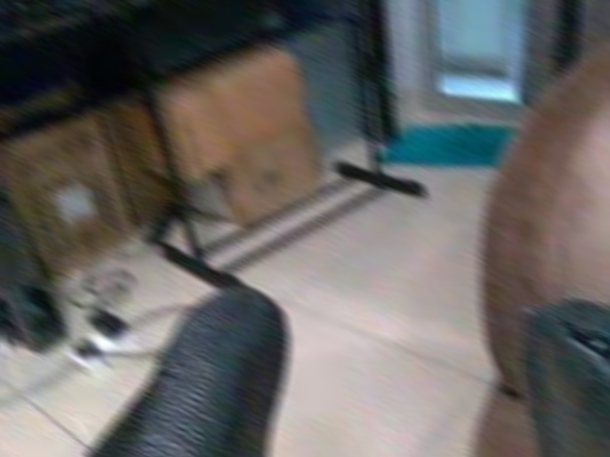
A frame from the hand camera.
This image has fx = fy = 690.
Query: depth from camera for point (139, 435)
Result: 6.4 cm
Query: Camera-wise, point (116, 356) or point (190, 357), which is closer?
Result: Point (190, 357)
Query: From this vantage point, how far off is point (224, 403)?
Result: 6.9 cm
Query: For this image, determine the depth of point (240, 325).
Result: 8.4 cm
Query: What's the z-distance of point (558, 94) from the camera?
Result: 74.1 cm
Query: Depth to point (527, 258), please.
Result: 65.9 cm
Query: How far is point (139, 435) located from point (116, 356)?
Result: 162.2 cm
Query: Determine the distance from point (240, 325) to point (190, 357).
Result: 1.0 cm
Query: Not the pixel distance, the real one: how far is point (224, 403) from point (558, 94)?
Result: 74.8 cm
